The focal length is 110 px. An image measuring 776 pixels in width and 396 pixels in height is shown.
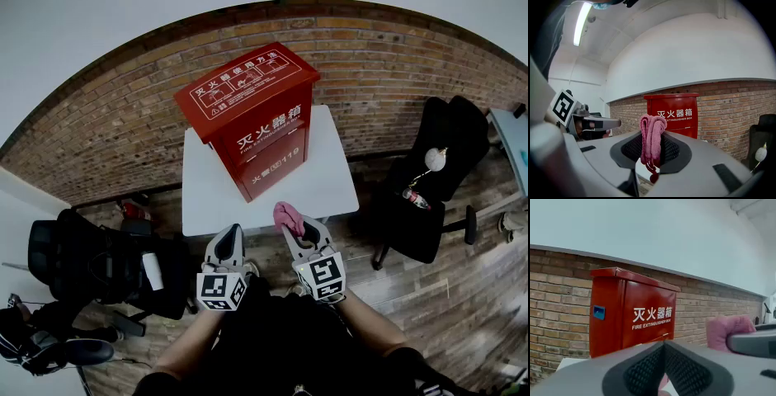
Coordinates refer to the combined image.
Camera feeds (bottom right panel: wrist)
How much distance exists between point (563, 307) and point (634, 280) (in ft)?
2.077

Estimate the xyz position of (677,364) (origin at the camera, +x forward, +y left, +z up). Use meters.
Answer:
(0.090, -0.021, -0.061)

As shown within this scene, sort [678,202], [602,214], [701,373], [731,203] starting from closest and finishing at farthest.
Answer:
[701,373], [602,214], [678,202], [731,203]

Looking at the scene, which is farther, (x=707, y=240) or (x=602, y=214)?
(x=707, y=240)

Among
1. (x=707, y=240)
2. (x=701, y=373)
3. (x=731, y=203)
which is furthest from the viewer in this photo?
(x=731, y=203)

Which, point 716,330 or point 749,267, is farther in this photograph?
point 749,267

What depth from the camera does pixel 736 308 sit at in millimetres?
1388

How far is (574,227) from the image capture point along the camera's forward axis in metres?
0.499

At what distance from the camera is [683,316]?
3.203ft

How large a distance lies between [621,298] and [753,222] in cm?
321.1

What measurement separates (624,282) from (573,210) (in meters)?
0.676

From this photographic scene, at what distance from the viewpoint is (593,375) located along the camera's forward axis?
0.057 m

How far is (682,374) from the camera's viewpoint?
8.2cm

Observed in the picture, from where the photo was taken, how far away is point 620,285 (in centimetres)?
28.1

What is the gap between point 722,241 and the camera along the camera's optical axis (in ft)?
3.353

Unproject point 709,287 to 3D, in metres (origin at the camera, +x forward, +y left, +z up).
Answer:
(1.114, -0.631, 0.106)

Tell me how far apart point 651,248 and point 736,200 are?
2.179m

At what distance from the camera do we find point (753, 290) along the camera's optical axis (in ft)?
4.617

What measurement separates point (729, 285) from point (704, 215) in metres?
0.858

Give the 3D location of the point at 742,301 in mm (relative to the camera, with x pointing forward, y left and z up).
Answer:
(1472, -1482, -90)

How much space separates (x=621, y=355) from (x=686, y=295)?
96.3 centimetres

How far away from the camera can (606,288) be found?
310mm

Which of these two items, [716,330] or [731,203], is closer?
[716,330]
